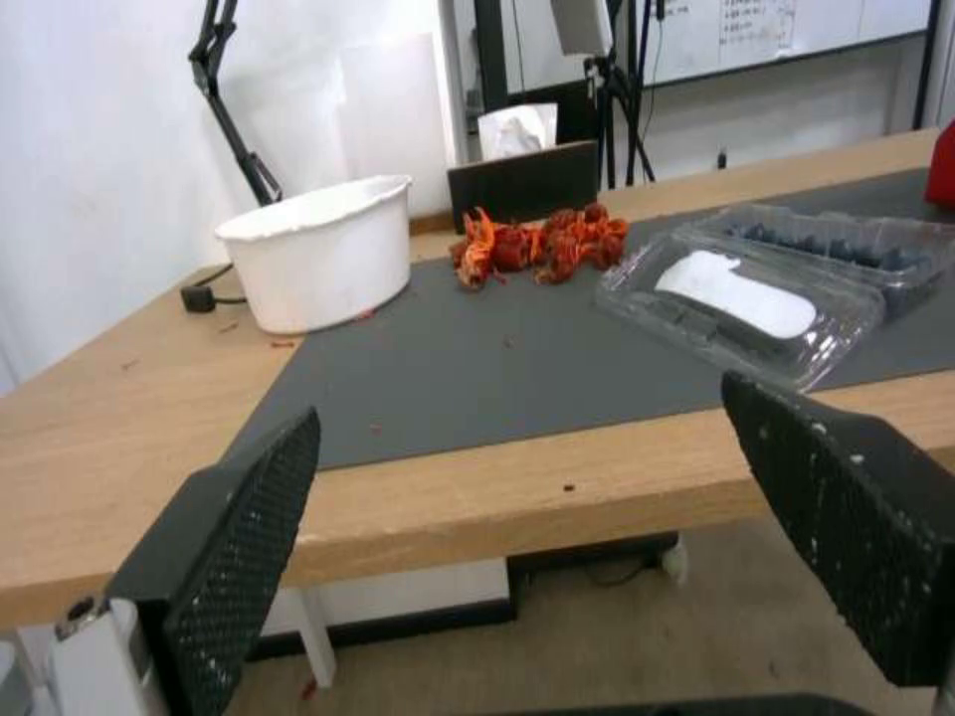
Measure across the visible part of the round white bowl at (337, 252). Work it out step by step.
True size ~ 18.4 cm
Edge pixels: (240, 284), (408, 230)
Size in pixels = sqrt((408 - 240)**2 + (284 - 230)**2) = 176 px
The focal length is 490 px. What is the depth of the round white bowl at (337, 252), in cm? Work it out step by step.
Distance from the camera = focal length * true size / size in pixels = 490 * 18.4 / 176 = 51.2 cm
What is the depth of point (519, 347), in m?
0.407
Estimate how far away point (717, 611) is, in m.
1.118
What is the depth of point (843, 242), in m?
0.418
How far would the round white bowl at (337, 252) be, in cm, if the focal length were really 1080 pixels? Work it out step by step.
Distance from the camera = focal length * true size / size in pixels = 1080 * 18.4 / 176 = 112.9 cm
